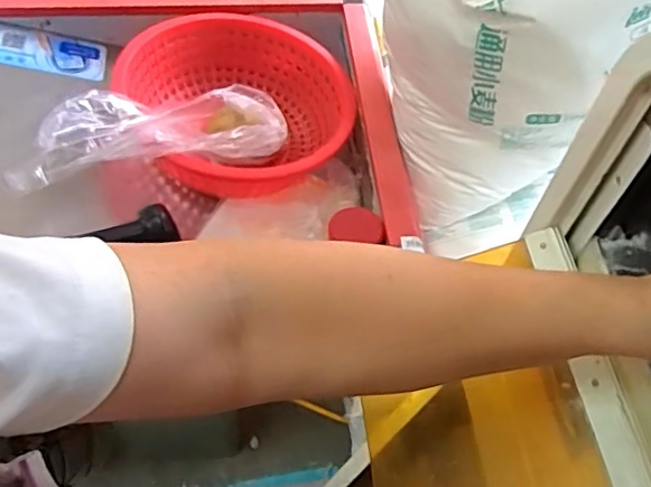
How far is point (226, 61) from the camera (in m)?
0.835
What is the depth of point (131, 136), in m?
0.730
